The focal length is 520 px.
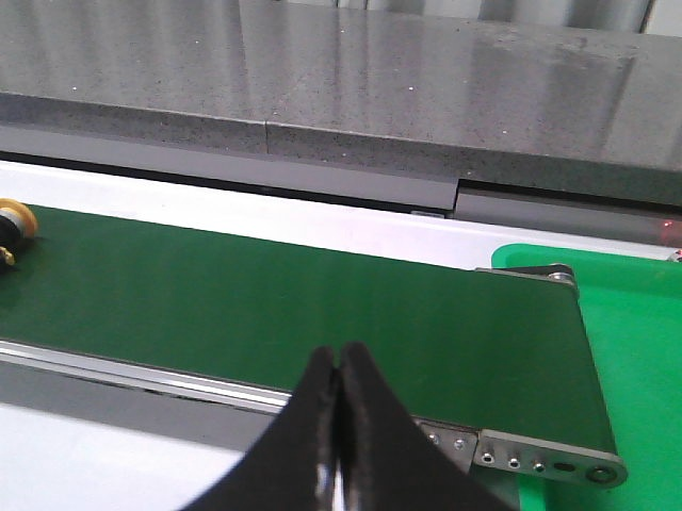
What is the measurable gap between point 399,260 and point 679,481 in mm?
242

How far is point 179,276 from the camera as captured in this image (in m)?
0.403

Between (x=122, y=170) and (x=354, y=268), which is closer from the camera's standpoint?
(x=354, y=268)

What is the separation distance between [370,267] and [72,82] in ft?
1.573

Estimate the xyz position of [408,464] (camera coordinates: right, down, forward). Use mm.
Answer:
(9, 29, 69)

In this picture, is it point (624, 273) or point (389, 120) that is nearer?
point (624, 273)

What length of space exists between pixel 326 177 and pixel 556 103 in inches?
12.38

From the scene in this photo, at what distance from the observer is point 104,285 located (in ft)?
1.283

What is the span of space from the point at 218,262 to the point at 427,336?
17.5 cm

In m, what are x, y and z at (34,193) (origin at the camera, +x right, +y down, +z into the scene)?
(-0.359, -0.059, 0.628)

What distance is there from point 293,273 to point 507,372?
17.2cm

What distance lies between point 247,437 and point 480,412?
15.3cm

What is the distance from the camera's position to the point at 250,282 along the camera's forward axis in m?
0.401

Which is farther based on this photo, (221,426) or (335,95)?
(335,95)

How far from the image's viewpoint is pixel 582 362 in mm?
345

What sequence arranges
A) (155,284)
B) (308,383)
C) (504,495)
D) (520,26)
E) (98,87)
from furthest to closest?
(520,26) → (98,87) → (155,284) → (504,495) → (308,383)

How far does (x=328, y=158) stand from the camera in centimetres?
59.5

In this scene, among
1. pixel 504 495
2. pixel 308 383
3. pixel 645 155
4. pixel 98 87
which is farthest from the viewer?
pixel 98 87

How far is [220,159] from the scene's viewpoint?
0.633 meters

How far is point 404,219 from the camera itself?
0.614 m

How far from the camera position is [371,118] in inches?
24.03

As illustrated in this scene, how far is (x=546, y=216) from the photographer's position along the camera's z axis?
0.600 m

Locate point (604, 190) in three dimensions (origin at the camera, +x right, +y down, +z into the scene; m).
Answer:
(0.280, -0.056, 0.554)
